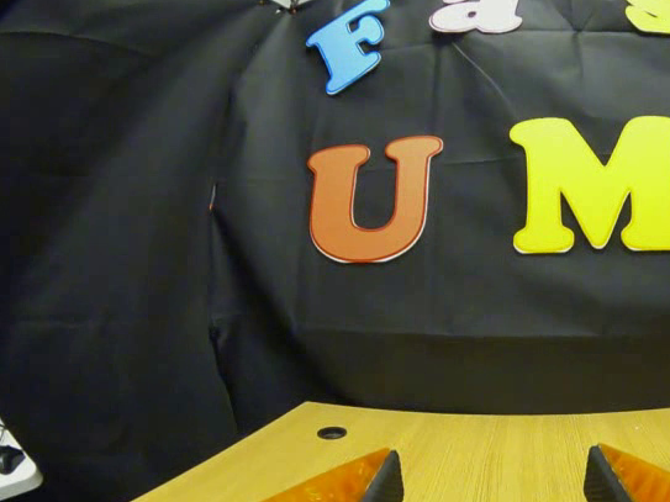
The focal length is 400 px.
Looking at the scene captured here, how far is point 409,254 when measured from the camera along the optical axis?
566 mm

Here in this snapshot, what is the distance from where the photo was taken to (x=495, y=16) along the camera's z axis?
1.628ft

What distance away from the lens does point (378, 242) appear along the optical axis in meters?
0.581

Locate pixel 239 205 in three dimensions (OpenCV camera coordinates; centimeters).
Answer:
(-17.9, -9.4, 71.1)

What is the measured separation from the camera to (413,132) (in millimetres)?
578

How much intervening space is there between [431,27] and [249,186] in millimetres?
431

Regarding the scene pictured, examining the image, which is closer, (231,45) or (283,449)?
(283,449)

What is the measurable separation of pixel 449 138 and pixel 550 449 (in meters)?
0.515

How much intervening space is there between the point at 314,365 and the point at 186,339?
0.292 m

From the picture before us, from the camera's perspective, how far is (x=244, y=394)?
0.715 m

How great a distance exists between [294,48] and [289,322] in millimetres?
618

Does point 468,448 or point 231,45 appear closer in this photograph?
point 468,448

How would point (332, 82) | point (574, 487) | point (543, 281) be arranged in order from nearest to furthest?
1. point (574, 487)
2. point (543, 281)
3. point (332, 82)

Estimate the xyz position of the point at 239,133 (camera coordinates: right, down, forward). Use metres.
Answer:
(-0.207, -0.258, 0.747)

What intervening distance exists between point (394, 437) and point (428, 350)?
15.4 centimetres

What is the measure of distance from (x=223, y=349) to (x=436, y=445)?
1.507 feet

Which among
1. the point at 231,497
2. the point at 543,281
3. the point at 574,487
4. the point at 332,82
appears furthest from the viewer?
the point at 332,82

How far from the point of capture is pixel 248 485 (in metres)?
0.392

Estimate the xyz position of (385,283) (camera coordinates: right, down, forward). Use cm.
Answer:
(7.4, 5.3, 57.8)

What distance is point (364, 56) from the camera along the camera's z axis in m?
0.636

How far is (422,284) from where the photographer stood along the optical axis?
554mm

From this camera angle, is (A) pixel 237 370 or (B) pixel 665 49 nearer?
(B) pixel 665 49

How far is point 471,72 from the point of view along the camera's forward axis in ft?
1.724
